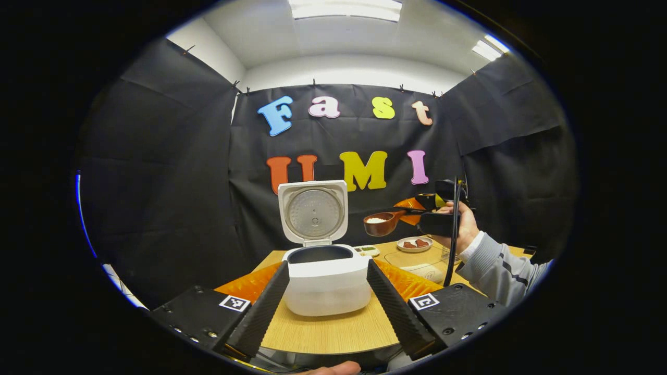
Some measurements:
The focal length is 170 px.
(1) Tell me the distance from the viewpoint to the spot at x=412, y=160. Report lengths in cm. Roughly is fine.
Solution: 117
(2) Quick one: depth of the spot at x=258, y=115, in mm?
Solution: 1032
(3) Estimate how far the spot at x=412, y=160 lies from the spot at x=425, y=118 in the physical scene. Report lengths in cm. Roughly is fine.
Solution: 50
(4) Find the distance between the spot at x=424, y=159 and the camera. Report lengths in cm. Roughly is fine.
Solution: 119
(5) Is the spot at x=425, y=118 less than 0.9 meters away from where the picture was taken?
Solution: no
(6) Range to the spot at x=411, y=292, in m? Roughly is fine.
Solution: 0.08
